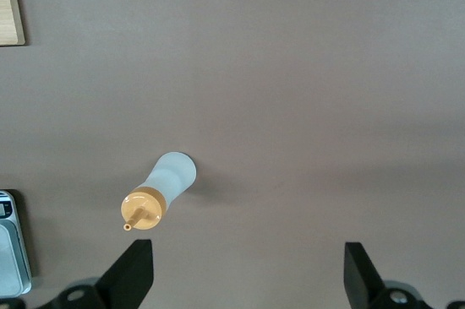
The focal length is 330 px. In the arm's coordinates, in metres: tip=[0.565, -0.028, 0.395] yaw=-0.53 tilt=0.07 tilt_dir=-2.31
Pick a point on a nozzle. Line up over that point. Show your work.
Nozzle: pixel (139, 213)
Spot straight below the gripper: (267, 122)
Offset right in the image ≈ -0.158 m
Offset up in the image ≈ -0.088 m
Image right, in the arm's axes = (cos(yaw), sin(yaw)) = (cos(-0.53), sin(-0.53)) = (0.863, -0.506)
Image up, in the arm's axes = (-sin(yaw), cos(yaw)) = (0.506, 0.863)
Move = offset right * image right + offset up * image up = -0.158 * (0.863, -0.506) + (-0.088) * (0.506, 0.863) = (-0.181, 0.004) m
Target = tip + move = (0.565, -0.028) + (-0.181, 0.004) = (0.384, -0.024) m
Distance to move = sqrt((-0.181)^2 + 0.004^2) = 0.181 m
Lined up before the move (within 0.02 m)? 0.181 >= 0.02, so no
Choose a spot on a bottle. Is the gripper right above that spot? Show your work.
Bottle: pixel (172, 176)
Spot straight below the gripper: (267, 122)
Offset right in the image ≈ -0.139 m
Offset up in the image ≈ -0.067 m
Image right, in the arm's axes = (cos(yaw), sin(yaw)) = (cos(-0.53), sin(-0.53)) = (0.863, -0.506)
Image up, in the arm's axes = (-sin(yaw), cos(yaw)) = (0.506, 0.863)
Move = offset right * image right + offset up * image up = -0.139 * (0.863, -0.506) + (-0.067) * (0.506, 0.863) = (-0.154, 0.013) m
Target = tip + move = (0.565, -0.028) + (-0.154, 0.013) = (0.411, -0.015) m
Distance to move = sqrt((-0.154)^2 + 0.013^2) = 0.155 m
Lined up (within 0.02 m)? 0.155 >= 0.02, so no
